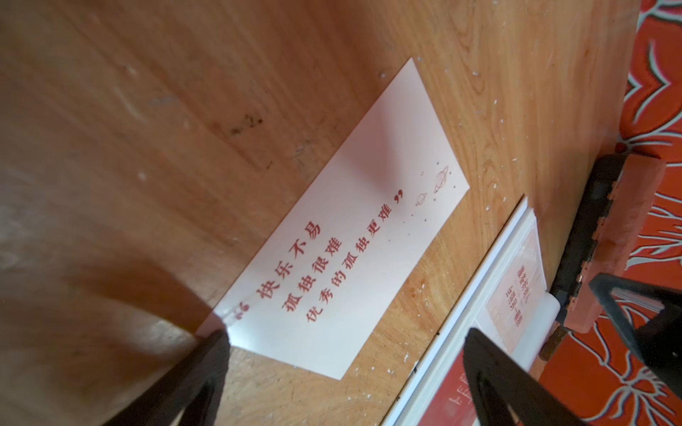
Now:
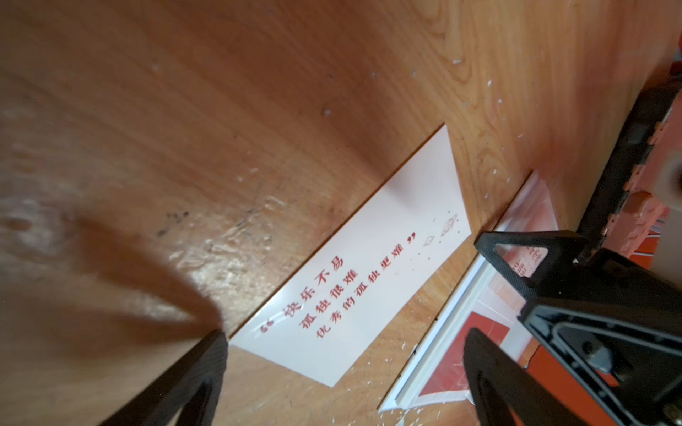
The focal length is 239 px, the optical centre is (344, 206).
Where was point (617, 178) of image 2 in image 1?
[585, 229]
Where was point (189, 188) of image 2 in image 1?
[270, 99]
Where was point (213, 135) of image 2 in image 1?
[299, 59]
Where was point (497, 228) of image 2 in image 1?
[495, 243]
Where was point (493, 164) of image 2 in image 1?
[494, 178]
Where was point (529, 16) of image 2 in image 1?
[523, 59]
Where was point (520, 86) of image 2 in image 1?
[516, 114]
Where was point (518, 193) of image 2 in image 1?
[511, 215]
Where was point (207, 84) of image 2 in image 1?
[306, 15]
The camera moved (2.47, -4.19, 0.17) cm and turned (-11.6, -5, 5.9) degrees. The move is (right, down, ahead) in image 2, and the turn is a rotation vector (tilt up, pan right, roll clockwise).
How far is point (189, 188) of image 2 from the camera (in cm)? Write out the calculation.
Match in image 1: (270, 99)
Lens distortion: small, but non-square pixels can throw off triangulation
Depth ≈ 7.3 cm
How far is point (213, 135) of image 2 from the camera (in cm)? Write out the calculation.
Match in image 1: (299, 59)
Lens distortion: small, but non-square pixels can throw off triangulation
Depth ≈ 7.1 cm
